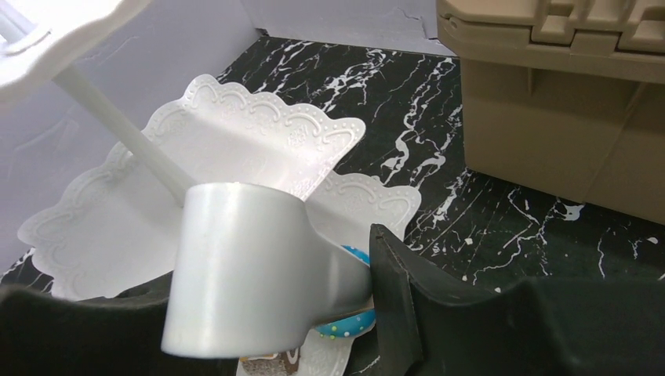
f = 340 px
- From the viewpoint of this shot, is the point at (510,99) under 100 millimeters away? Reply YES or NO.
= NO
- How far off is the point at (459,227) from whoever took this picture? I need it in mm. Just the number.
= 316
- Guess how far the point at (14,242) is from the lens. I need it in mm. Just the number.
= 488
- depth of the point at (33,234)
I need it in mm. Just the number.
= 241
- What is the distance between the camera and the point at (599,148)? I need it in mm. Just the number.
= 235
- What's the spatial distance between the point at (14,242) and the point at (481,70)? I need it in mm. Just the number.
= 639
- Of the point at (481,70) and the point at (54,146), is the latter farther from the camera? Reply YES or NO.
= YES
